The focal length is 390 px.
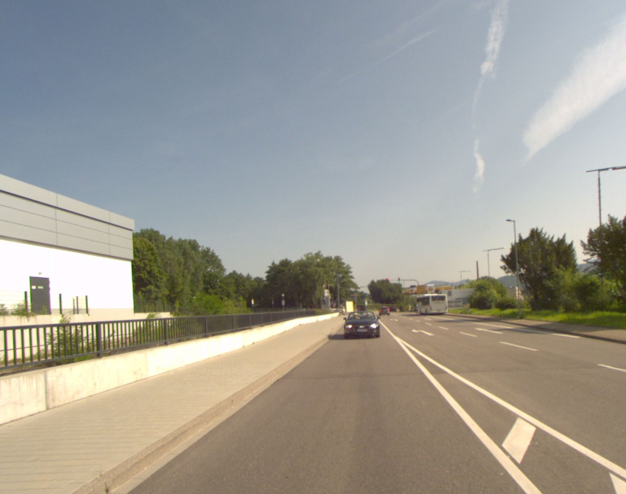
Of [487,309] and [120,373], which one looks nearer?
[120,373]

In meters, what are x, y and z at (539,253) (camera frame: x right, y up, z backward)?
(18.68, -0.49, -30.04)

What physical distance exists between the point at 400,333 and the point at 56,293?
64.0ft

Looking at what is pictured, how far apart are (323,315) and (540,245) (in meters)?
24.7

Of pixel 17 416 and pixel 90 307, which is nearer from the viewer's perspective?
pixel 17 416

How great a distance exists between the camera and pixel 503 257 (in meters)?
34.4

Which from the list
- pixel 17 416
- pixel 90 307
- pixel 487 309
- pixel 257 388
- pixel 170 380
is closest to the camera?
pixel 17 416

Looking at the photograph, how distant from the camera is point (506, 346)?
1366cm

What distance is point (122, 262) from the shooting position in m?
29.6

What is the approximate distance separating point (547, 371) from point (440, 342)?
7888 mm

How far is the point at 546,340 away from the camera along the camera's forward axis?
15.0m

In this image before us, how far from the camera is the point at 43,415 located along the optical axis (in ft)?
20.3

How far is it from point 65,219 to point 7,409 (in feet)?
71.7

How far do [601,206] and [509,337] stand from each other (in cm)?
1551

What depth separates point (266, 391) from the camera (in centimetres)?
785

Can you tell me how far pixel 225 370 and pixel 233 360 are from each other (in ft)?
7.36

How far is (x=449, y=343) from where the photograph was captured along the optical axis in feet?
50.6

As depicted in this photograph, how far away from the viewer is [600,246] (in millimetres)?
20318

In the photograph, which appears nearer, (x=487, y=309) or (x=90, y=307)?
(x=90, y=307)

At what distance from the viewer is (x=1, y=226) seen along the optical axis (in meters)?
21.1

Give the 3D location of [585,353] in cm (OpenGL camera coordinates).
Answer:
(859, -329, -1087)

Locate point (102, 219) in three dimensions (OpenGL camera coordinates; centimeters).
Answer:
(-1328, 145, -2791)

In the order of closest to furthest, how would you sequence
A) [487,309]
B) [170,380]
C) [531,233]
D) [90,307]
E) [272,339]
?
[170,380] < [272,339] < [90,307] < [531,233] < [487,309]
